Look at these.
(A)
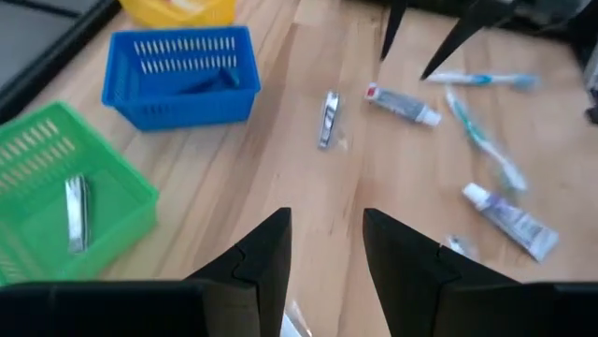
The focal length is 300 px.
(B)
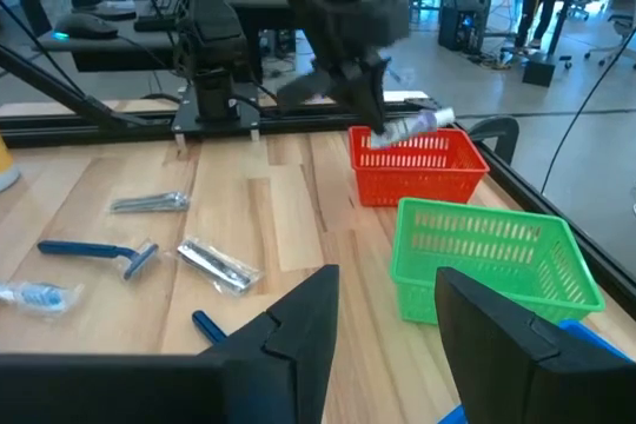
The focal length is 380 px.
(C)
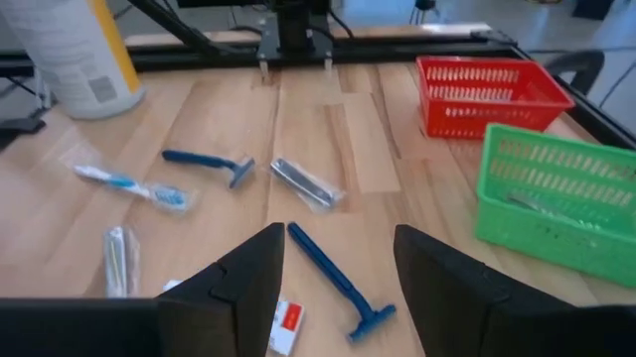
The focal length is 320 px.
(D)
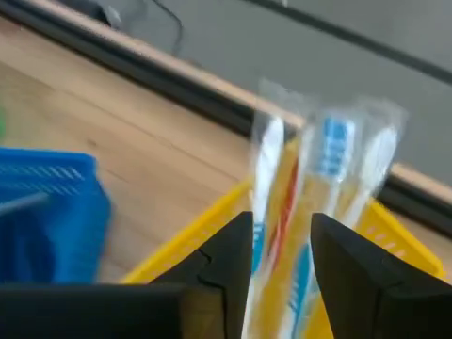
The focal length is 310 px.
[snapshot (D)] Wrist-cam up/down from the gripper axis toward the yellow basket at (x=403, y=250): Down.
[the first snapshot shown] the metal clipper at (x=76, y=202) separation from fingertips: 27.2 centimeters.
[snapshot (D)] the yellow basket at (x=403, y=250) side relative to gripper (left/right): Right.
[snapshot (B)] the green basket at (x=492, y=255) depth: 37.8 centimeters.
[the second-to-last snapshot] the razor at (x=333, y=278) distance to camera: 24.7 centimeters.
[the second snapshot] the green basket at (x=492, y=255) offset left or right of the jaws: Right 11.9 centimeters.
